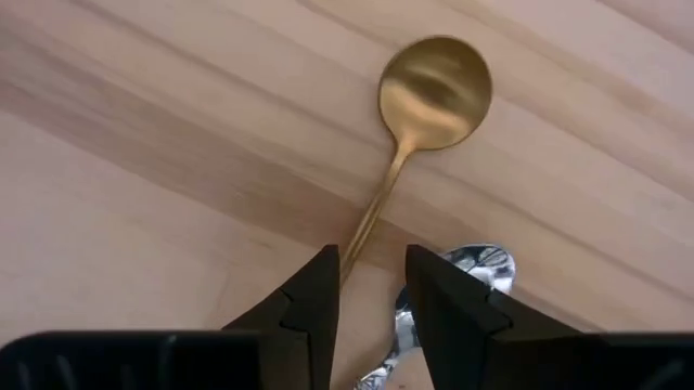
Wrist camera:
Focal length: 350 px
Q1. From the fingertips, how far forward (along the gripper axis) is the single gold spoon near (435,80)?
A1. 4 cm

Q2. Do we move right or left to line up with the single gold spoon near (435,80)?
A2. right

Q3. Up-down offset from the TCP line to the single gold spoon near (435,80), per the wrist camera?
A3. 5 cm up

